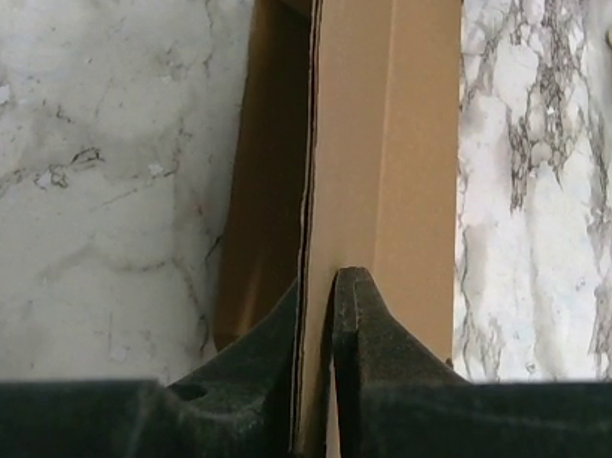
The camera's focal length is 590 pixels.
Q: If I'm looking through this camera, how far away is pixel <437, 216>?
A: I'd estimate 23.1 cm.
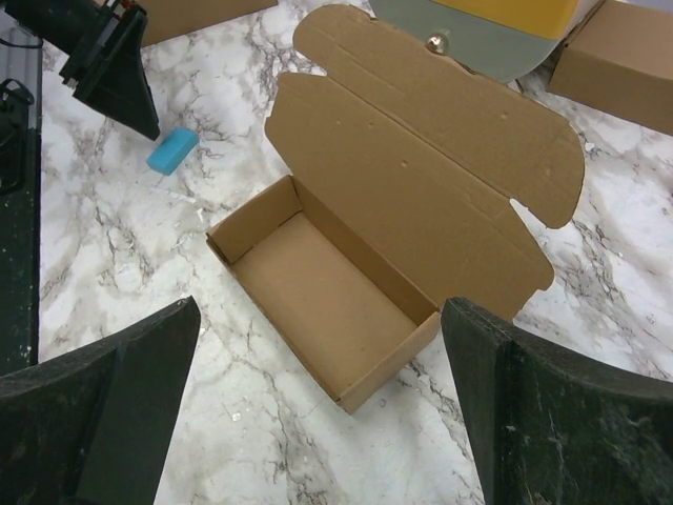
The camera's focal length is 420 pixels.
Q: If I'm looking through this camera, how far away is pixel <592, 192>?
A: I'd estimate 37.5 cm.
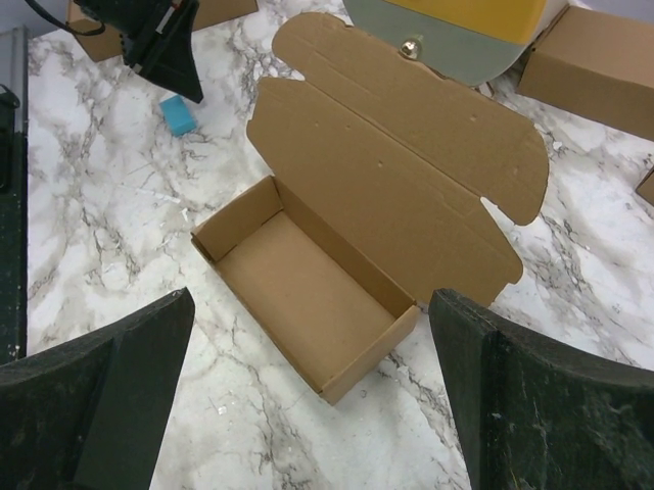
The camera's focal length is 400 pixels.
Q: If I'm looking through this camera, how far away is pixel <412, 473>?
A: I'd estimate 28.4 cm.
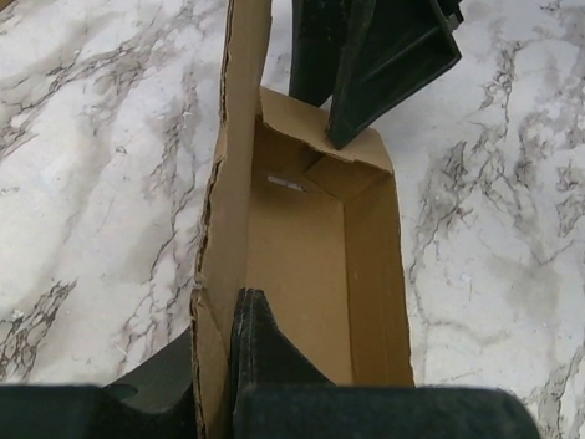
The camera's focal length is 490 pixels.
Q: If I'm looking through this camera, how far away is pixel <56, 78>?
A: I'd estimate 36.6 cm.
